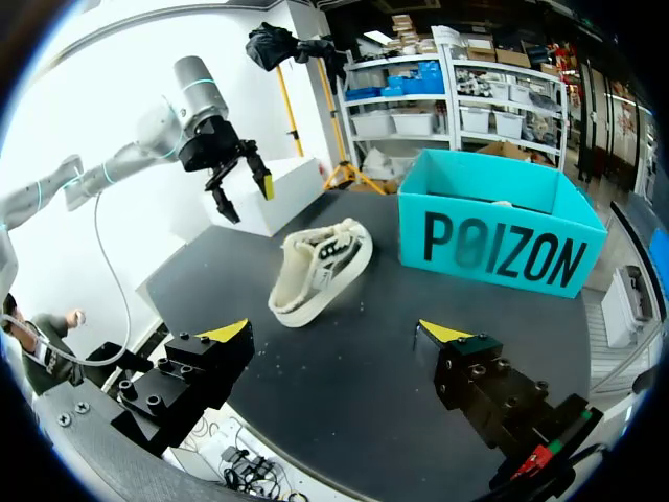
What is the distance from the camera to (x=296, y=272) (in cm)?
38.1

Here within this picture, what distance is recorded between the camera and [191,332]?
387mm

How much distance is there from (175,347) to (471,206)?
35.1 cm

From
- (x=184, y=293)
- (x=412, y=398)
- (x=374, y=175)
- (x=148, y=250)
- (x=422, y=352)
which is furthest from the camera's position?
(x=374, y=175)

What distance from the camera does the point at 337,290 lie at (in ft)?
1.29

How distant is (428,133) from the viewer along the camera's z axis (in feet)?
6.04

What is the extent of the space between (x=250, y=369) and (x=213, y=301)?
0.22 meters

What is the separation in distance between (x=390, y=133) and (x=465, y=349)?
2429mm

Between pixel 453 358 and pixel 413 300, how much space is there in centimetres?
29.9

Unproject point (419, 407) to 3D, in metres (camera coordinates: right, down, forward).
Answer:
(0.108, 0.203, 0.211)

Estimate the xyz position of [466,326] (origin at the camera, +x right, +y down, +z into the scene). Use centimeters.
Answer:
(20.4, 12.2, 28.1)

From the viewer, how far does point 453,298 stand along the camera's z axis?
1.080 feet

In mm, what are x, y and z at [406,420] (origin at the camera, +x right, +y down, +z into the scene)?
(88, 215, 201)

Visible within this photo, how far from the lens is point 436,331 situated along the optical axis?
0.09 metres

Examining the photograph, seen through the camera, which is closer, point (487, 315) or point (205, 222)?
point (487, 315)

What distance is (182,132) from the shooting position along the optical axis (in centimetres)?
31.7

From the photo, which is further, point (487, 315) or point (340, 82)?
point (340, 82)

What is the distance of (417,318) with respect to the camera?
320mm

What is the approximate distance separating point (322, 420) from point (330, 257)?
261mm

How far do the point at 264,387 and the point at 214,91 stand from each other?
0.51 meters

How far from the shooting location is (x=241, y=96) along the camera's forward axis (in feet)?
5.04

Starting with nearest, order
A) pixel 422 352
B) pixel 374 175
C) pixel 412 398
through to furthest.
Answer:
1. pixel 422 352
2. pixel 412 398
3. pixel 374 175

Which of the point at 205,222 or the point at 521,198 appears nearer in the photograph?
the point at 521,198
